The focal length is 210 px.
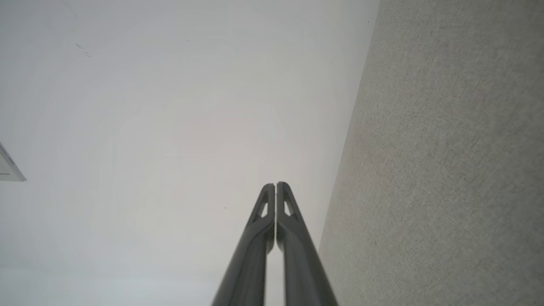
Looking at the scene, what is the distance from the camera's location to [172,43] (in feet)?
1.657

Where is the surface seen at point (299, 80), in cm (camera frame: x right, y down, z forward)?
(7.4, -18.8, 55.2)

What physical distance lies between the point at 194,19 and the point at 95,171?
556mm

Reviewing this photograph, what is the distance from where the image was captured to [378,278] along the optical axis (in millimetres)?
271

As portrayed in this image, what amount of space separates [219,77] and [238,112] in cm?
10.1

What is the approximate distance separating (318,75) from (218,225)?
24.35 inches

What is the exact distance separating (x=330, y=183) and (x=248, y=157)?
0.289 meters

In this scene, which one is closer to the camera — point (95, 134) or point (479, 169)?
point (479, 169)

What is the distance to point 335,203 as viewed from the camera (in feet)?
1.637

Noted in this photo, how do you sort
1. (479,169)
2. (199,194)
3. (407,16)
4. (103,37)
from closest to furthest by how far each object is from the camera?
(479,169), (407,16), (103,37), (199,194)

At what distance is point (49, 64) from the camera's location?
0.509m

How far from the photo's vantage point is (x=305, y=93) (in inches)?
22.39

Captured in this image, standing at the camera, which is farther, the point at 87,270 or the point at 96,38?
the point at 87,270

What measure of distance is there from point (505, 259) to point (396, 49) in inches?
9.13

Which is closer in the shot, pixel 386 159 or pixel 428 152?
pixel 428 152

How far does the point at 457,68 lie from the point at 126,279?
128.0 cm

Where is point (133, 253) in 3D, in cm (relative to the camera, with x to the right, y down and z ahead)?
(-55.9, 41.1, 84.7)

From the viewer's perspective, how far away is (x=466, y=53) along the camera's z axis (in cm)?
15.6

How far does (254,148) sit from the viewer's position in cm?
64.6

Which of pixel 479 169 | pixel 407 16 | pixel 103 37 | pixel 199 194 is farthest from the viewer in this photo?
pixel 199 194

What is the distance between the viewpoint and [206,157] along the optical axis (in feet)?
2.143

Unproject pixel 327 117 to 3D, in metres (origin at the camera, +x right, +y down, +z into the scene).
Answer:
(0.160, -0.099, 0.601)

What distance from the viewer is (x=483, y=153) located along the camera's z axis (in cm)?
14.1
